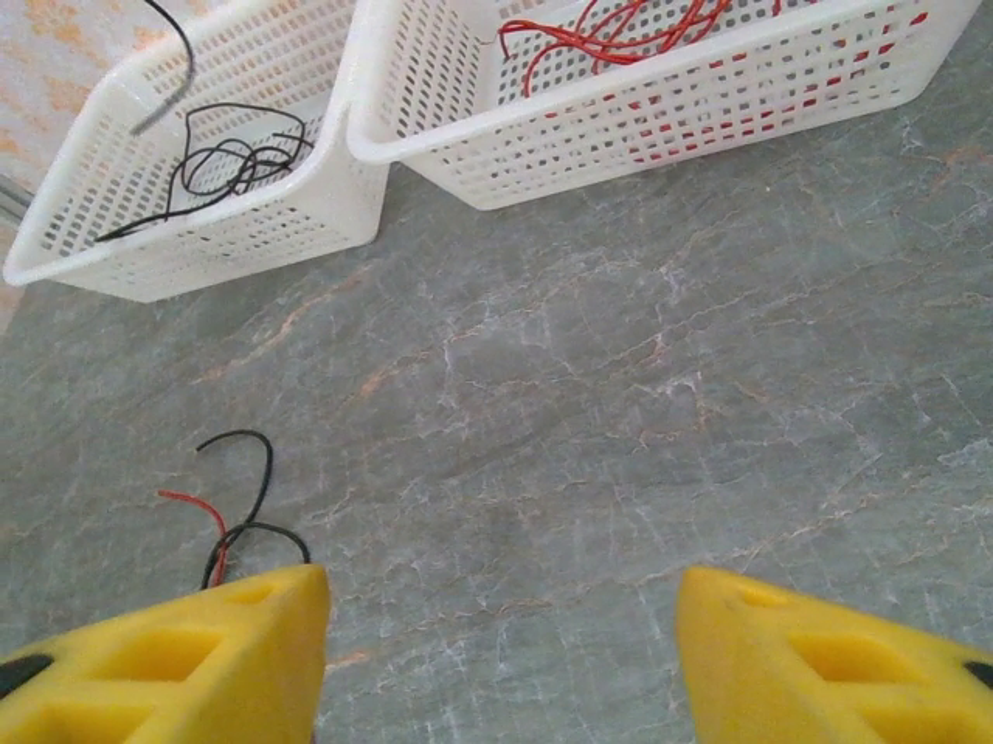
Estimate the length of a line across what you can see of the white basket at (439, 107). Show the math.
Actual size ~ 31.0 cm
Opposite edges: (352, 104), (897, 104)
Size in the image = 897 - 352 = 545 px
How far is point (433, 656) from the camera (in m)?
0.314
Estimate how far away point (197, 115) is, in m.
0.621
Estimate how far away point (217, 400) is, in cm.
47.5
